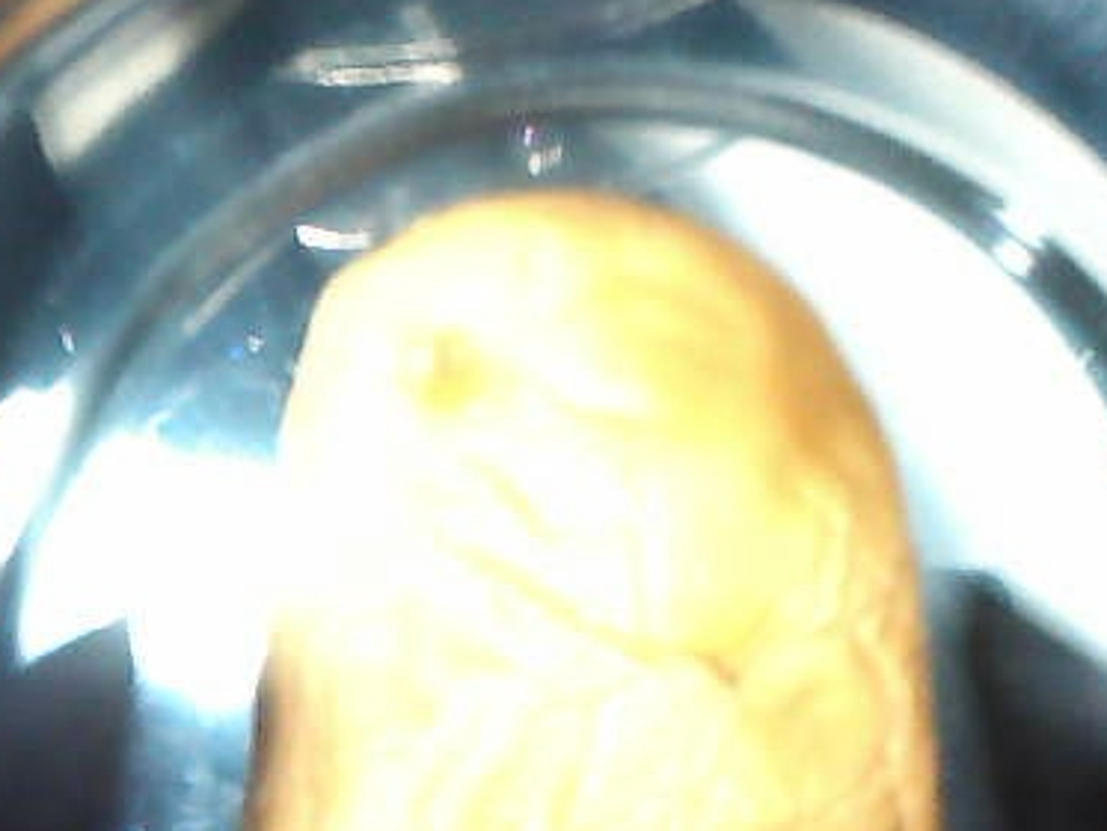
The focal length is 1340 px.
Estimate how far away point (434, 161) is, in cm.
14.1
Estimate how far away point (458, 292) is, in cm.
9.6
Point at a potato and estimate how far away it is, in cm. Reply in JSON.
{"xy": [598, 752], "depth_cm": 8.4}
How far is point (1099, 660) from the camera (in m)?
0.102
